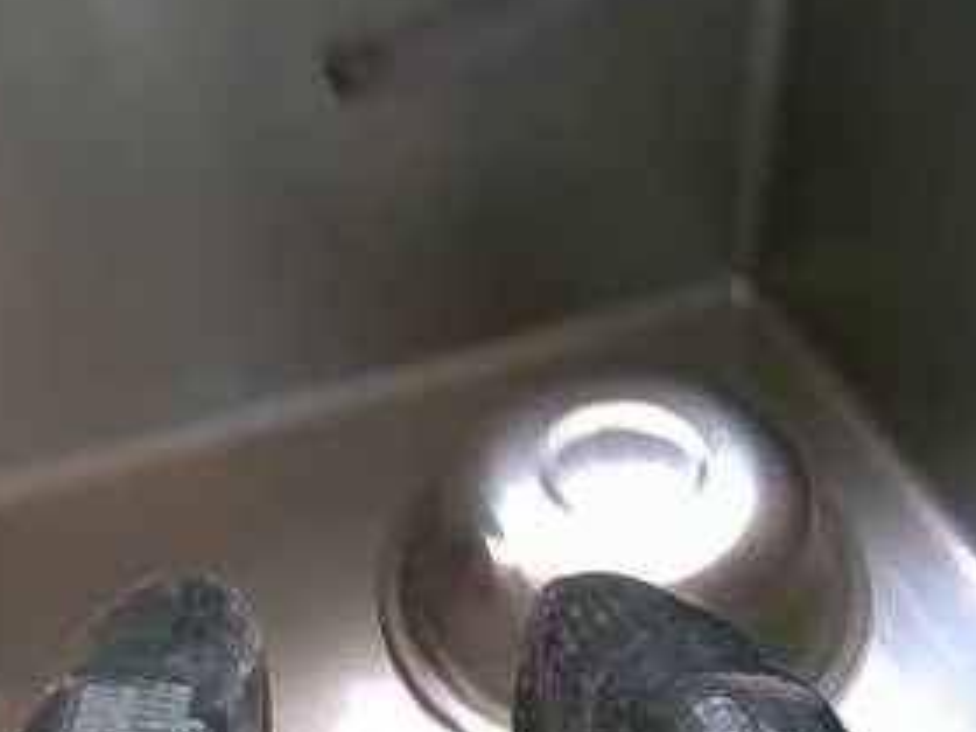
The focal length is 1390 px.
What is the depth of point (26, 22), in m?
0.38
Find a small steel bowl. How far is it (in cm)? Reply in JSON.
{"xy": [652, 481], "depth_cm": 40.1}
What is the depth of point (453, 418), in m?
0.48
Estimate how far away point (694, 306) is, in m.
0.49
